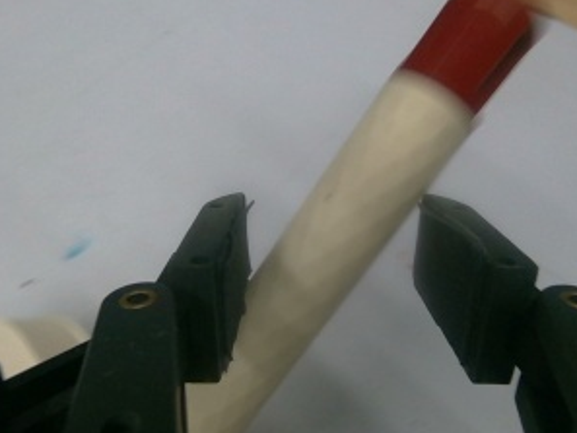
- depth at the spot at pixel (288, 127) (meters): 0.210
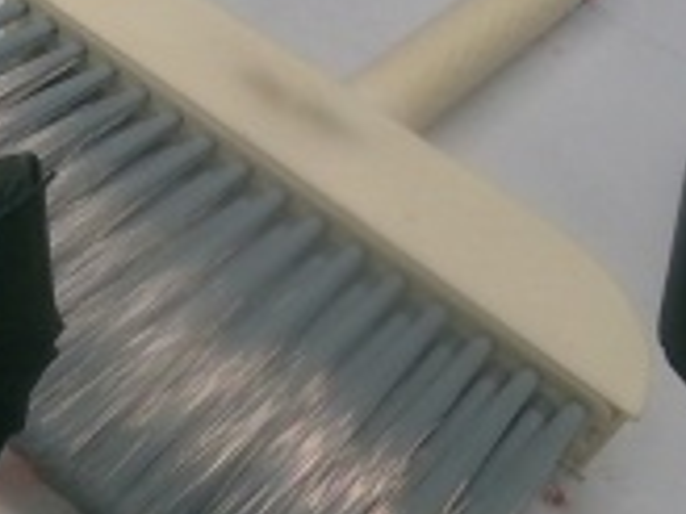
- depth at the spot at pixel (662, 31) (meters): 0.297
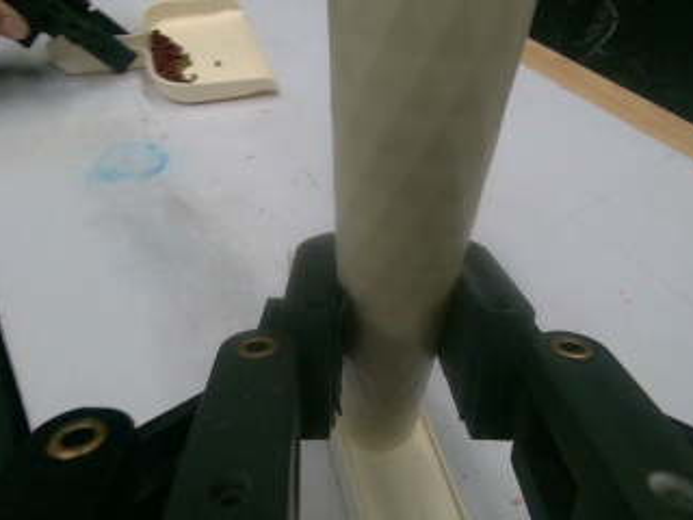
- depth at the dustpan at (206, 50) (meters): 0.452
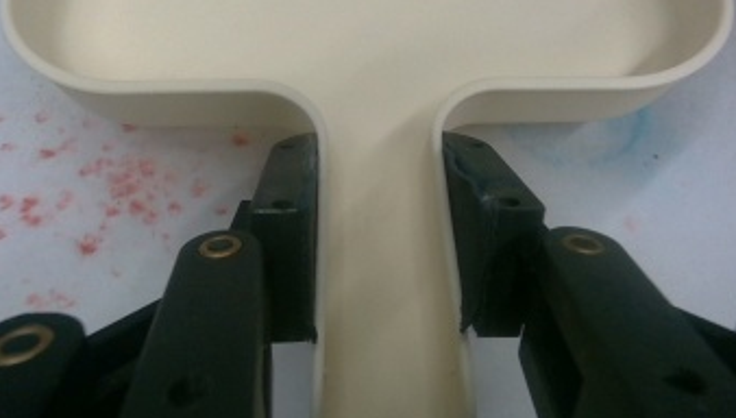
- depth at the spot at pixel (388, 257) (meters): 0.102
